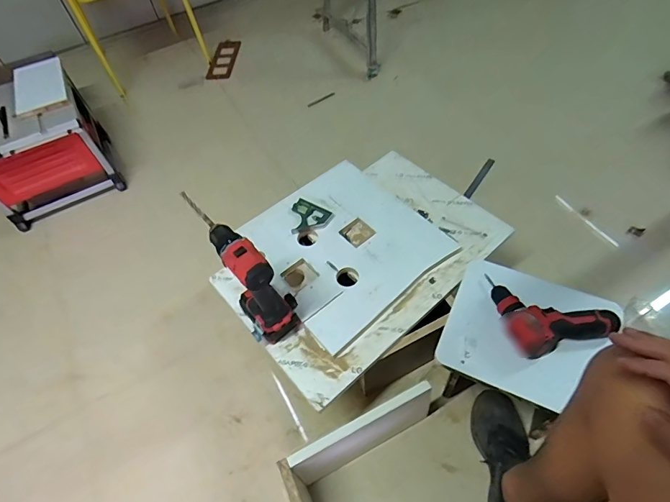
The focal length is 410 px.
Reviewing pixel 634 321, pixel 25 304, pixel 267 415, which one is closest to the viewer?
pixel 634 321

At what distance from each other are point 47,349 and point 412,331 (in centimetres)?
96.6

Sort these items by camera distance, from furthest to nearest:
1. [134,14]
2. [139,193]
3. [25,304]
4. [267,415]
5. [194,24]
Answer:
1. [134,14]
2. [194,24]
3. [139,193]
4. [25,304]
5. [267,415]

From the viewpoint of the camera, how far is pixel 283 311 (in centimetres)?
78.2

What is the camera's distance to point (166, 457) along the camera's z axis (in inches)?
37.37

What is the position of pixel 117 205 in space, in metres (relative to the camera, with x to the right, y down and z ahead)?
(-0.746, -0.157, 1.430)

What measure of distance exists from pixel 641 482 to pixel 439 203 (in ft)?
2.241

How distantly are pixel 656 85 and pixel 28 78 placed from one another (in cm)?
209.4

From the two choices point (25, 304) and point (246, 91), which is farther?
point (246, 91)

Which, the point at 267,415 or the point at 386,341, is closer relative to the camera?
the point at 386,341

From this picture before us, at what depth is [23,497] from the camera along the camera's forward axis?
0.896 m

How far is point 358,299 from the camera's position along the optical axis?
87.3cm

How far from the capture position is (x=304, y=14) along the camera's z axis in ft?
6.424

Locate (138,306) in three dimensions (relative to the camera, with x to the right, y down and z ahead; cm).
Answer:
(-56.7, 16.2, 120.2)

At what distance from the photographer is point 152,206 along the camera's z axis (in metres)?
1.436

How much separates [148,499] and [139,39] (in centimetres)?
193.5

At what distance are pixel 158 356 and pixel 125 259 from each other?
0.371 meters

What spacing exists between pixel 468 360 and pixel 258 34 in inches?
73.67

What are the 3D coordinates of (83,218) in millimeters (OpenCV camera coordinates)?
(-835, -106, 1388)

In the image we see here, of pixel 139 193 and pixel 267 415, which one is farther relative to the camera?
pixel 139 193

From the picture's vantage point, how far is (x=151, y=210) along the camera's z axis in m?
1.432

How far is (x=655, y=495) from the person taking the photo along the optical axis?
1.400ft

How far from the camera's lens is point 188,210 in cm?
143.7
